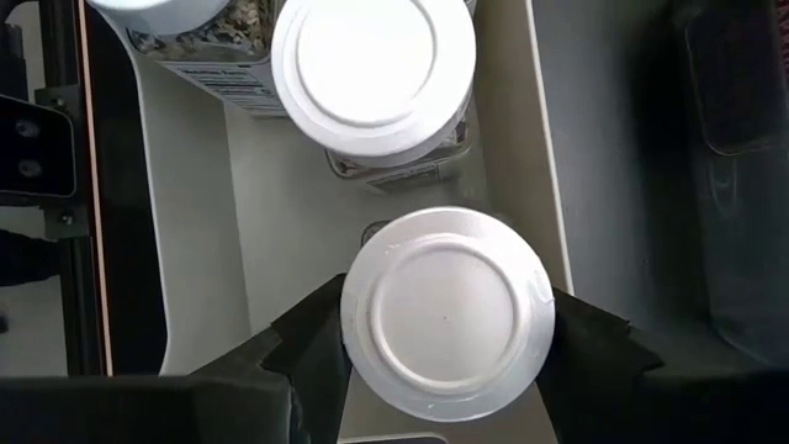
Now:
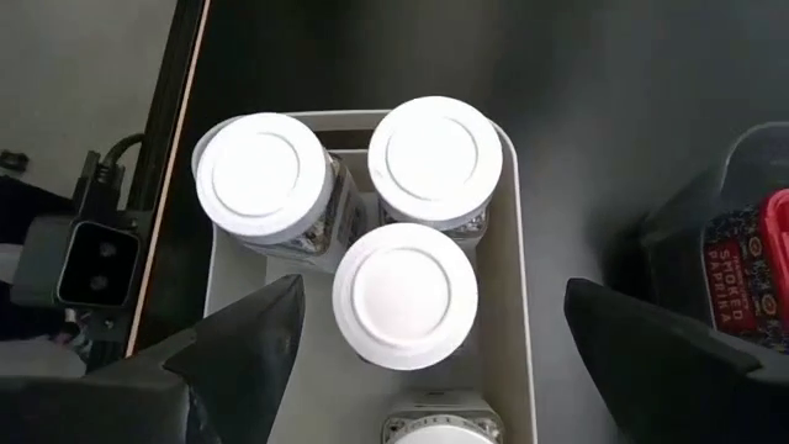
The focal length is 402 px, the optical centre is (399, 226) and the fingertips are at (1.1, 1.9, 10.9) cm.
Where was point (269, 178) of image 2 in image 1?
out of view
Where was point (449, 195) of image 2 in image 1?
out of view
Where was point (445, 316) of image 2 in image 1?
[435, 61]
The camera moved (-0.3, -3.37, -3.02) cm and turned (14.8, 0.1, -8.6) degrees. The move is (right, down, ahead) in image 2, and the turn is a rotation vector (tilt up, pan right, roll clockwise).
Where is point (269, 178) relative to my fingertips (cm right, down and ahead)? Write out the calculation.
Match in image 1: out of view, so can't triangulate
Depth: about 13.6 cm
Right of the camera = (x - centre x) * depth / focal length = (269 - 399) * 13.6 / 402 = -4.4 cm
Down from the camera = (y - centre y) * depth / focal length = (178 - 226) * 13.6 / 402 = -1.6 cm
From the fingertips = (right, down, depth) - fingertips = (-4.4, -1.6, 13.6) - (1.1, 1.9, 10.9) = (-5.5, -3.5, 2.7) cm
Is that point where the fingertips would close? no
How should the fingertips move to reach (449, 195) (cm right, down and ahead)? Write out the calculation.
Match in image 1: out of view, so can't triangulate
Depth: about 13.3 cm
Right of the camera = (x - centre x) * depth / focal length = (449 - 399) * 13.3 / 402 = 1.7 cm
Down from the camera = (y - centre y) * depth / focal length = (195 - 226) * 13.3 / 402 = -1.0 cm
From the fingertips = (right, down, depth) - fingertips = (1.7, -1.0, 13.3) - (1.1, 1.9, 10.9) = (0.6, -2.9, 2.4) cm
Is that point where the fingertips would close? no
